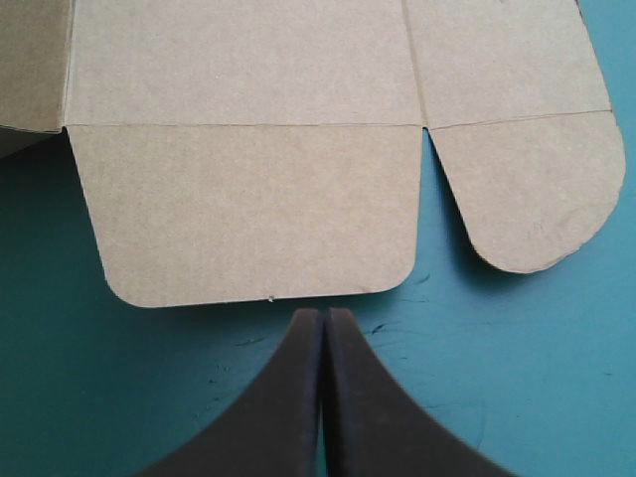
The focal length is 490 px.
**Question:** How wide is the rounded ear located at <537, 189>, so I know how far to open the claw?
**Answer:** 8.3 cm

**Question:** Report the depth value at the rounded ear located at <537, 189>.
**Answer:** 25.1 cm

